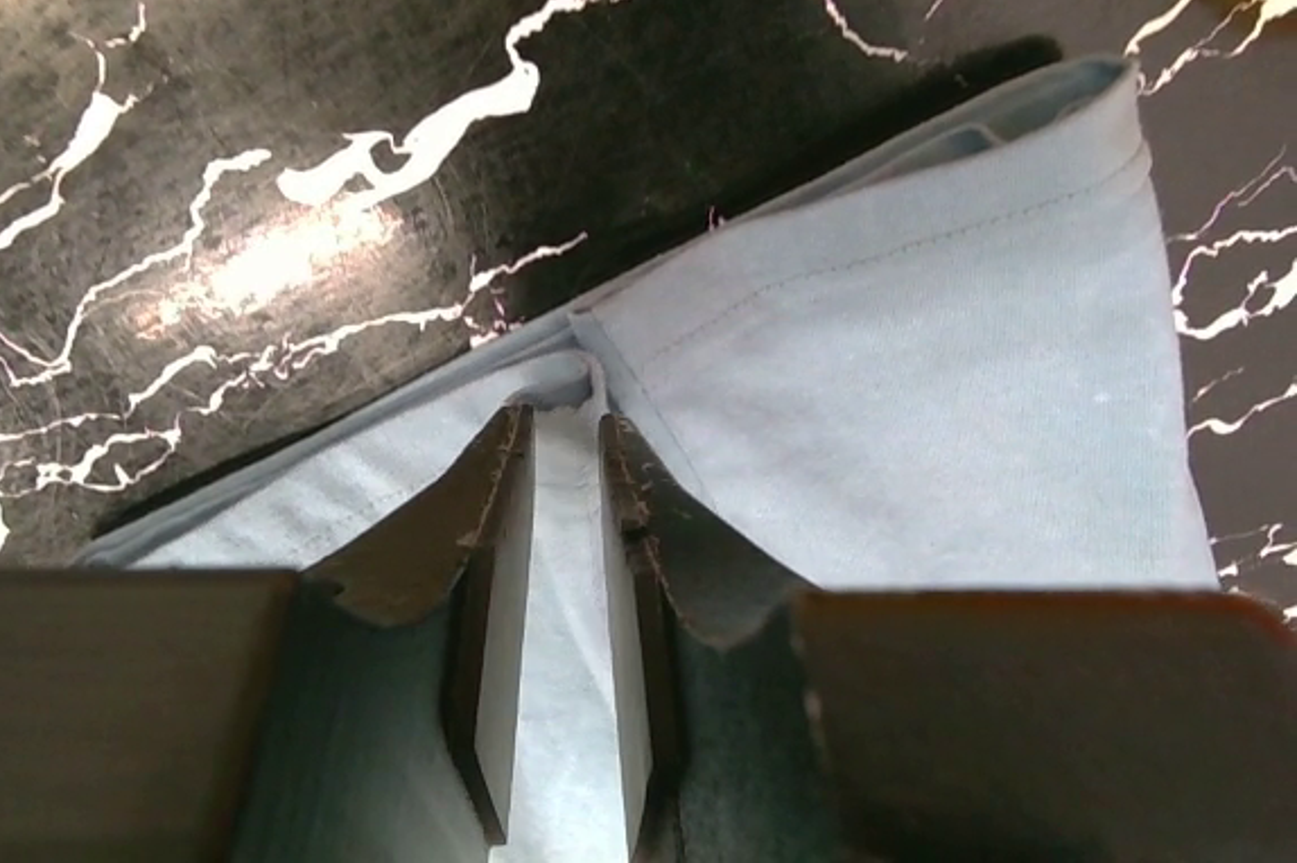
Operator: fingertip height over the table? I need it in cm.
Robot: 3.8 cm
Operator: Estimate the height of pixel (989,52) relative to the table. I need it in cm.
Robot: 0.0 cm
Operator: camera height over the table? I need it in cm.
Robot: 16.3 cm
